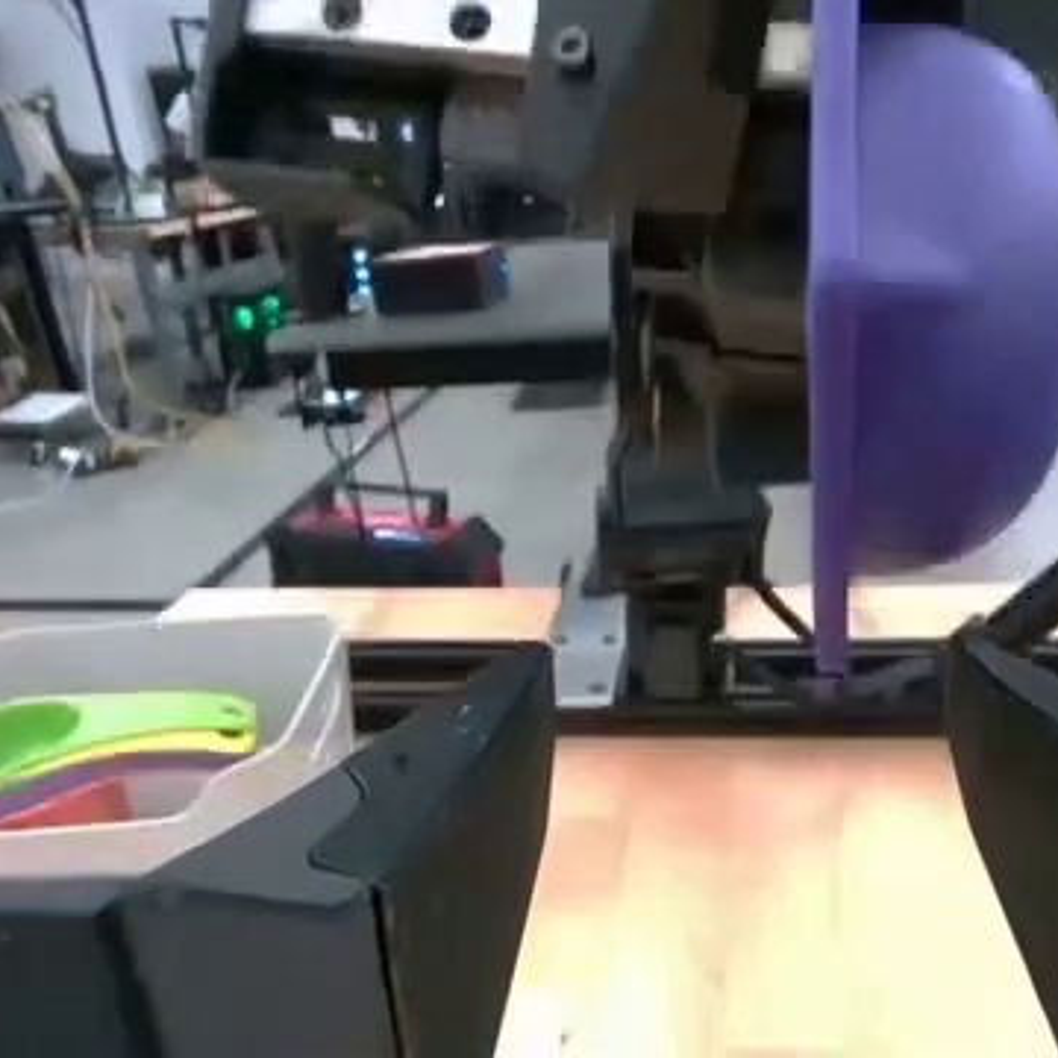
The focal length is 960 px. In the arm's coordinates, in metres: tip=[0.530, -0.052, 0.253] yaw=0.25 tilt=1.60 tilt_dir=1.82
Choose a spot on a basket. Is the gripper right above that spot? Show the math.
Basket: at (274, 659)
Going straight down, the gripper lands: below the image
Gap right in the image ≈ -0.222 m
Gap up in the image ≈ 0.353 m
Image right, in the arm's axes = (cos(yaw), sin(yaw)) = (cos(0.25), sin(0.25)) = (0.969, 0.247)
Image up, in the arm's axes = (-sin(yaw), cos(yaw)) = (-0.247, 0.969)
Move = gap right · image right + gap up · image up = -0.222 · (0.969, 0.247) + 0.353 · (-0.247, 0.969) = (-0.302, 0.287) m
Target = tip + move = (0.530, -0.052) + (-0.302, 0.287) = (0.228, 0.235) m
Length of the move = √((-0.302)² + 0.287²) = 0.417 m
Lined up (within 0.02 m)? 0.417 ≥ 0.02, so no
